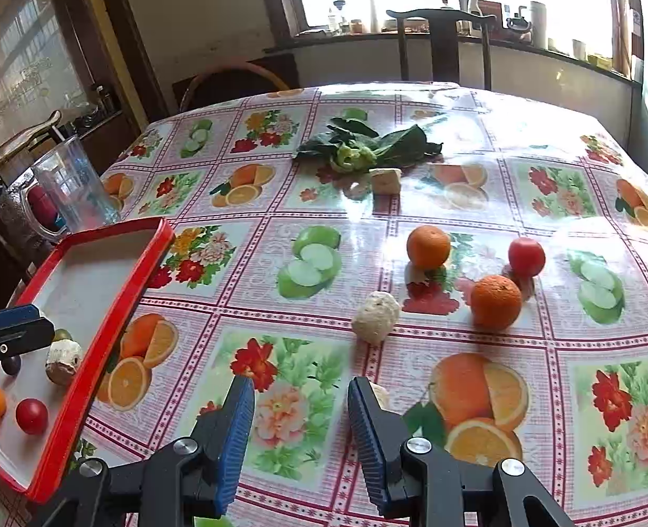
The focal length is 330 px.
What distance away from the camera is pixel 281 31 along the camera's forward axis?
1.339 meters

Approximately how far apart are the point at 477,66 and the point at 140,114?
1.717 m

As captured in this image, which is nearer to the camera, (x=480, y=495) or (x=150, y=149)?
(x=480, y=495)

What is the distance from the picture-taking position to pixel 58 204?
0.329m

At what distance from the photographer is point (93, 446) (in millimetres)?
163

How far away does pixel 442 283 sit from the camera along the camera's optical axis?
23.3cm

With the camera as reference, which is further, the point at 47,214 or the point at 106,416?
the point at 47,214

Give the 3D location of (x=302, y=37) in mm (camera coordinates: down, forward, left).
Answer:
(-1144, 1348, 78)

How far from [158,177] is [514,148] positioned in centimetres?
50.9

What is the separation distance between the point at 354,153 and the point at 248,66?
1.558 m

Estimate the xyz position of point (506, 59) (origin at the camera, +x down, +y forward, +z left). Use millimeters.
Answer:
(-933, 1071, -825)

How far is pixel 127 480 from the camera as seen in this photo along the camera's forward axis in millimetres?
56

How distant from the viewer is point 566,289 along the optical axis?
207 millimetres

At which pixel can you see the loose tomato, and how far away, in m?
(526, 256), 0.212 m

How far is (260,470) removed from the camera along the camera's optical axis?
5.94 inches

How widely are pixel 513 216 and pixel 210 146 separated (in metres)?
0.422

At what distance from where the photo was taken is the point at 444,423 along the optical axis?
0.157 m

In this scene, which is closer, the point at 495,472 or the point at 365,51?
the point at 495,472
